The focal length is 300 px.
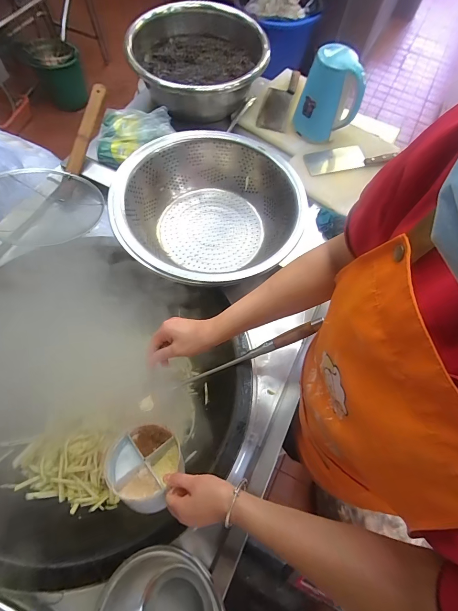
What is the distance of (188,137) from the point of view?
31.07 inches

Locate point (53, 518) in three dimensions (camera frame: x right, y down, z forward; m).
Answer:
(-0.388, 0.472, 0.655)

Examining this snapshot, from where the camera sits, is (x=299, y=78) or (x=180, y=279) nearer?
(x=180, y=279)

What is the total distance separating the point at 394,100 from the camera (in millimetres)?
2220

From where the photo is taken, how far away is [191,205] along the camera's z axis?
0.855m

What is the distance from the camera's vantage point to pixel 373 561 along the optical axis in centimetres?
32.3

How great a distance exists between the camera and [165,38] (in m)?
1.047

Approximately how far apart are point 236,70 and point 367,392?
3.911 feet

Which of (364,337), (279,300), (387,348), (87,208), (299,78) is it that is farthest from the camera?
(299,78)

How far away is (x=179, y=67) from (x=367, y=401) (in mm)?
1227

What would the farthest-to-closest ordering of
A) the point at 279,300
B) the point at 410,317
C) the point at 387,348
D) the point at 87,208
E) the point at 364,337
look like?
the point at 87,208, the point at 279,300, the point at 364,337, the point at 387,348, the point at 410,317

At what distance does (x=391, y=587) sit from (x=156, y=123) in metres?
1.119

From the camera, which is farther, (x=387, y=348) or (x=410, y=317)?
(x=387, y=348)

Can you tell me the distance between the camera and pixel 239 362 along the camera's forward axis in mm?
711

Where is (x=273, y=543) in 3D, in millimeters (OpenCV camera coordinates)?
(55, 298, 371)

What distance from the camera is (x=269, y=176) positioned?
808 millimetres

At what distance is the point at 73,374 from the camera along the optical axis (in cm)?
81.4

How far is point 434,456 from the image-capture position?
224 millimetres

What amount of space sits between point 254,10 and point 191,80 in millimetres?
1249

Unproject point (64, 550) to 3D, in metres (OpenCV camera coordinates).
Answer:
(-0.330, 0.491, 0.593)

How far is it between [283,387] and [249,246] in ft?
1.256

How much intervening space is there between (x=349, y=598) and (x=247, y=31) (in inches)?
56.41

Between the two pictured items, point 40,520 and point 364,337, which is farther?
point 40,520
